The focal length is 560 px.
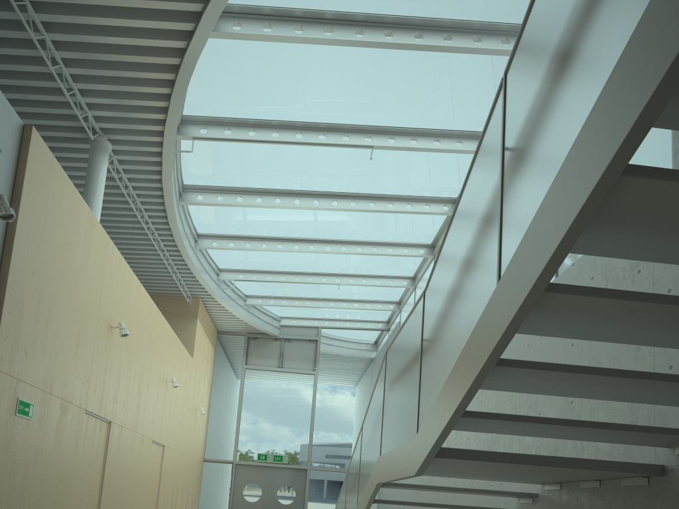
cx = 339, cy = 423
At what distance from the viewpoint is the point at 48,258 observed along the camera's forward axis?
5.12 meters

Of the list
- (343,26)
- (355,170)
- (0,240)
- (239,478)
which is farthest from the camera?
(239,478)

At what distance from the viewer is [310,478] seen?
15119mm

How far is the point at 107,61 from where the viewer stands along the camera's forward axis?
5570 mm

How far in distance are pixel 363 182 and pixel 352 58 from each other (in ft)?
8.30

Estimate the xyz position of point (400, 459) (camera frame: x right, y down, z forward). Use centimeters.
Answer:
(44, 26, 405)

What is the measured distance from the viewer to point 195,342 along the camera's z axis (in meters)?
12.5

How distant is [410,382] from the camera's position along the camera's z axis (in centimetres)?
404

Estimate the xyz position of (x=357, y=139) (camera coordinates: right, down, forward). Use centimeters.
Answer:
(24, -367, 730)

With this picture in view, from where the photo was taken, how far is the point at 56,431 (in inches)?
221

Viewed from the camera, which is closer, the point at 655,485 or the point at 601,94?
the point at 601,94

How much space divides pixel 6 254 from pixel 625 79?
180 inches

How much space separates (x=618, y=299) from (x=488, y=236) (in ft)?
2.27

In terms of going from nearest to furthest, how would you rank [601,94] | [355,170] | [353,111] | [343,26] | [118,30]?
[601,94], [118,30], [343,26], [353,111], [355,170]

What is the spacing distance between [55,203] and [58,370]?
1.55m

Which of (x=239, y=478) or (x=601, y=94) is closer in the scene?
(x=601, y=94)

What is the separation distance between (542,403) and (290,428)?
10377 mm

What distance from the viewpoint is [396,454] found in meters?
4.25

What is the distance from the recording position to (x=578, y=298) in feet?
6.82

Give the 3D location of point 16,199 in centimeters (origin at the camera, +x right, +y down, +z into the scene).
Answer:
(-261, -181, 456)

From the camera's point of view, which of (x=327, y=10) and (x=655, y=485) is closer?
(x=655, y=485)

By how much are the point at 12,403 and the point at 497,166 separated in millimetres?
4199

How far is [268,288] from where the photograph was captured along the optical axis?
43.7 ft
